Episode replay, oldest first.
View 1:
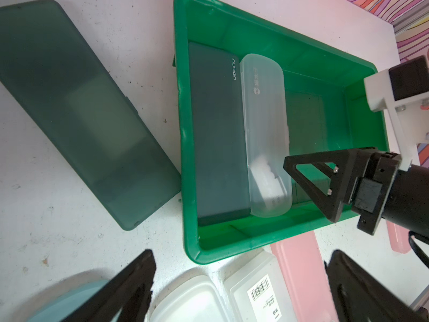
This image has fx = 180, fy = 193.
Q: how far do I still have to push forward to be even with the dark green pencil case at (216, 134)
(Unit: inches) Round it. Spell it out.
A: five inches
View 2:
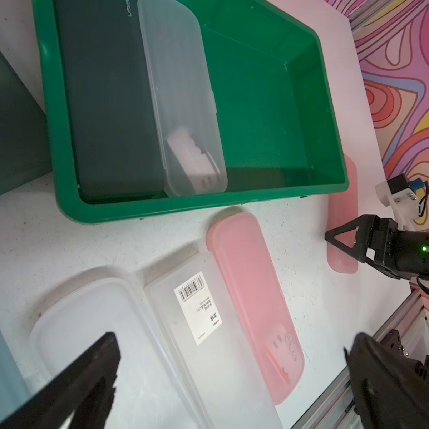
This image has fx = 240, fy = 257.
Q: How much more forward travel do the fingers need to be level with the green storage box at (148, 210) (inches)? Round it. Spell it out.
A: four inches
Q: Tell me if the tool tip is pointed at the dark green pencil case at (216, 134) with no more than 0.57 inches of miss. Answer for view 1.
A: no
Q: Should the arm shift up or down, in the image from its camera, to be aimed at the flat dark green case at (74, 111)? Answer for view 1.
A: up
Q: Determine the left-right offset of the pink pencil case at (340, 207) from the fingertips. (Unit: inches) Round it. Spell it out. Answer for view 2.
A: right eight inches
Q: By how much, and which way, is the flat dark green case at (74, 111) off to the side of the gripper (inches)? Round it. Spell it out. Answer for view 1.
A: left six inches
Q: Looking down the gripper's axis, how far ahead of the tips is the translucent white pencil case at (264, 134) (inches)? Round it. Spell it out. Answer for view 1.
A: seven inches
